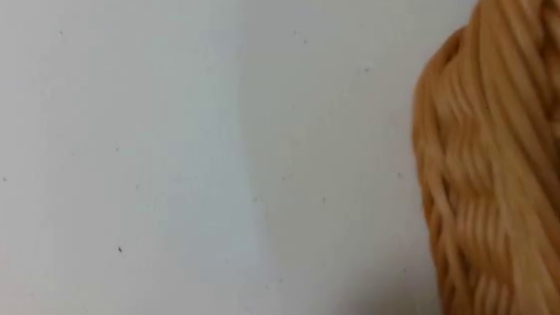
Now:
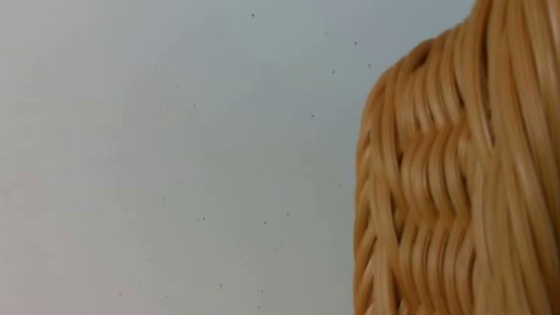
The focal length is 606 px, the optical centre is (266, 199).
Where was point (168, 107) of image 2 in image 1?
out of view
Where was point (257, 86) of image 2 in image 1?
out of view
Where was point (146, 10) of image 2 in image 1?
out of view
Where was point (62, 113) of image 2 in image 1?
out of view
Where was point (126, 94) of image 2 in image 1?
out of view
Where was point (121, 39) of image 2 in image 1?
out of view
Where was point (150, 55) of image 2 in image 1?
out of view
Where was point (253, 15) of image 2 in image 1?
out of view
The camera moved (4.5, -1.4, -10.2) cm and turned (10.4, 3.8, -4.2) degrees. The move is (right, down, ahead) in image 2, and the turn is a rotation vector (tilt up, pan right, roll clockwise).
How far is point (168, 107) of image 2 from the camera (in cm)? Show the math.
Same point in image 1: out of view, so can't triangulate
Depth by eye ≈ 28.0 cm
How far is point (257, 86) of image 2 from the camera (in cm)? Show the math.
Same point in image 1: out of view, so can't triangulate
Depth by eye ≈ 30.3 cm
